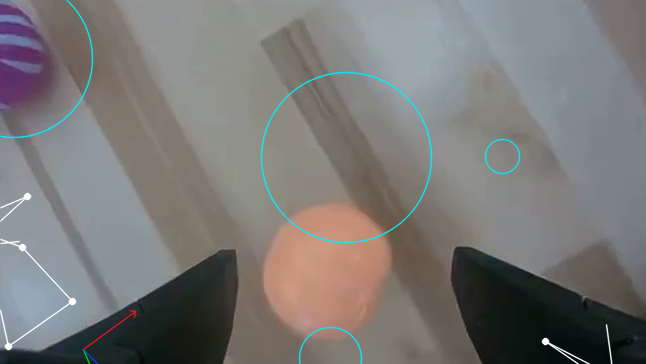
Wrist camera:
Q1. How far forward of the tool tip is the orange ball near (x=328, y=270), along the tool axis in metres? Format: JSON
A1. {"value_m": 0.034}

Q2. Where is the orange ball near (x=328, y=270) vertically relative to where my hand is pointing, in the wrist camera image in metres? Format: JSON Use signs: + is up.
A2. {"up_m": -0.023}

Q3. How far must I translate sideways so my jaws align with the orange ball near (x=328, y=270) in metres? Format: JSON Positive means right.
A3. {"right_m": -0.003}

